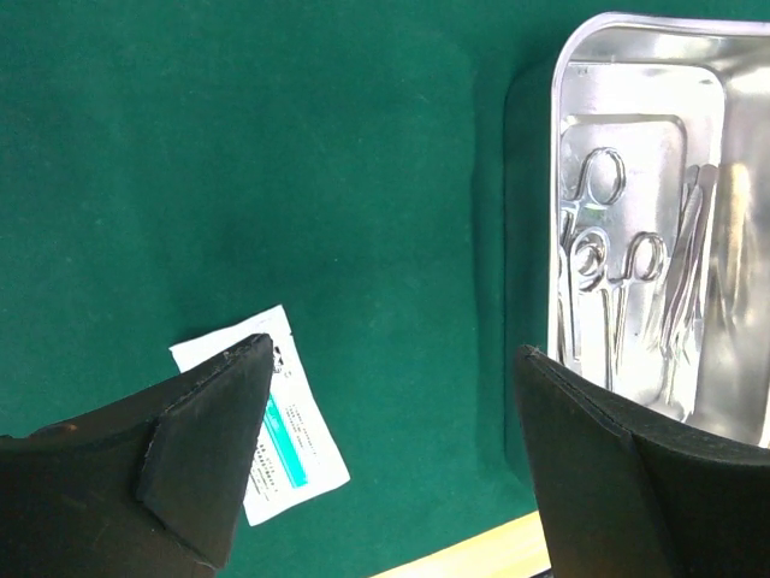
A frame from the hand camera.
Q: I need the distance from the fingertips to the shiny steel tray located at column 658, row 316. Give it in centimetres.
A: roughly 20.4 centimetres
